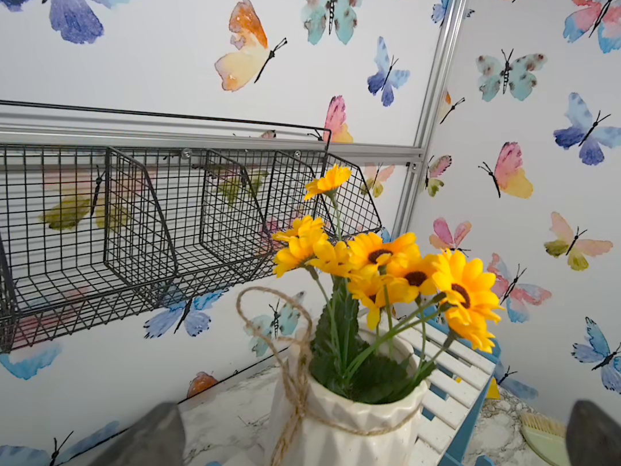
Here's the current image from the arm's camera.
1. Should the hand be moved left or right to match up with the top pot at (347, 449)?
The answer is left.
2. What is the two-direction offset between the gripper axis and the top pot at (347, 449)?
It's 0.011 m left and 0.116 m down.
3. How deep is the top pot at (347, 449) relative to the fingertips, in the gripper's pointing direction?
It's 0.065 m.
